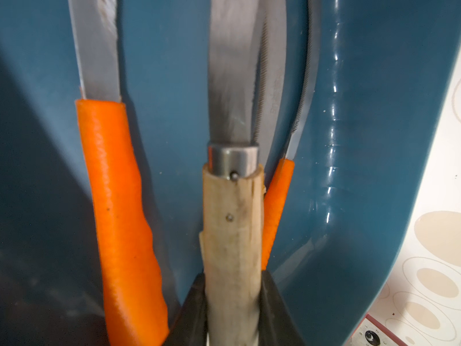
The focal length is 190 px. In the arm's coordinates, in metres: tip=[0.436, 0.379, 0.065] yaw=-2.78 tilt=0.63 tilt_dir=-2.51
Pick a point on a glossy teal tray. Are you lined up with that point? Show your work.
Glossy teal tray: pixel (361, 150)
Where the gripper would land if it went straight down: (200, 240)
Offset right in the image ≈ 0.138 m
Offset up in the image ≈ 0.044 m
Image right, in the arm's axes = (cos(yaw), sin(yaw)) = (cos(-2.78), sin(-2.78)) = (-0.935, -0.354)
Image up, in the arm's axes = (-sin(yaw), cos(yaw)) = (0.354, -0.935)
Move = offset right * image right + offset up * image up = 0.138 * (-0.935, -0.354) + 0.044 * (0.354, -0.935) = (-0.113, -0.090) m
New position = tip + move = (0.436, 0.379) + (-0.113, -0.090) = (0.323, 0.289) m
Distance to move = sqrt((-0.113)^2 + (-0.090)^2) = 0.144 m
Lined up (within 0.02 m)? 0.144 >= 0.02, so no
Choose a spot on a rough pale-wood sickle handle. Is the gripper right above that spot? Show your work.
Rough pale-wood sickle handle: pixel (232, 228)
Where the gripper would land if it went straight down: (200, 240)
Offset right in the image ≈ -0.013 m, after correcting for the viewing angle (in raw pixels, the point is right of the landing spot)
Offset up in the image ≈ 0.042 m
Image right, in the arm's axes = (cos(yaw), sin(yaw)) = (cos(-2.78), sin(-2.78)) = (-0.935, -0.354)
Image up, in the arm's axes = (-sin(yaw), cos(yaw)) = (0.354, -0.935)
Move = offset right * image right + offset up * image up = -0.013 * (-0.935, -0.354) + 0.042 * (0.354, -0.935) = (0.027, -0.035) m
New position = tip + move = (0.436, 0.379) + (0.027, -0.035) = (0.463, 0.344) m
Distance to move = sqrt(0.027^2 + (-0.035)^2) = 0.044 m
Lined up (within 0.02 m)? 0.044 >= 0.02, so no
